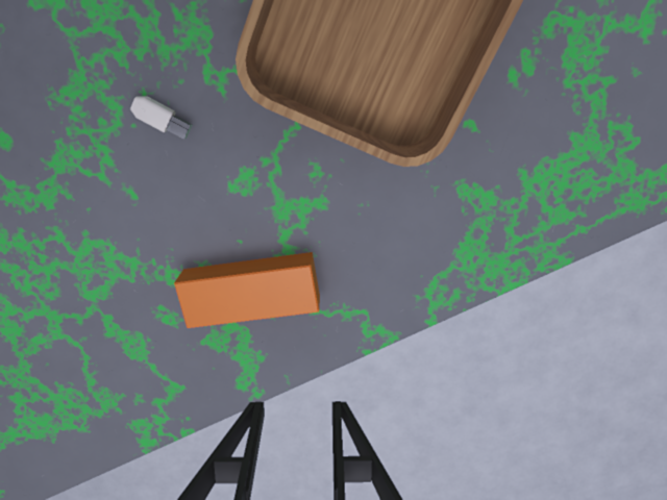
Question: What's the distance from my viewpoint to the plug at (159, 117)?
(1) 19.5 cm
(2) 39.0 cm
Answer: 2

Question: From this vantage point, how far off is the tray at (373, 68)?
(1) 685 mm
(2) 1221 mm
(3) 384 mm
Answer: 3

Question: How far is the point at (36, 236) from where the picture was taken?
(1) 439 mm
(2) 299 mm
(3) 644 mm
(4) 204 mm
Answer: 1

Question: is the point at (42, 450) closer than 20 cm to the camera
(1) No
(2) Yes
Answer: 1

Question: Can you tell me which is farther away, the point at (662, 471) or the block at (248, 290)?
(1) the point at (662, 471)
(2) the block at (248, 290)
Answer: 1

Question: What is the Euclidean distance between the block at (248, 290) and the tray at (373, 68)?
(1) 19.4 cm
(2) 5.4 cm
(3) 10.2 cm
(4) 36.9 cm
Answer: 1

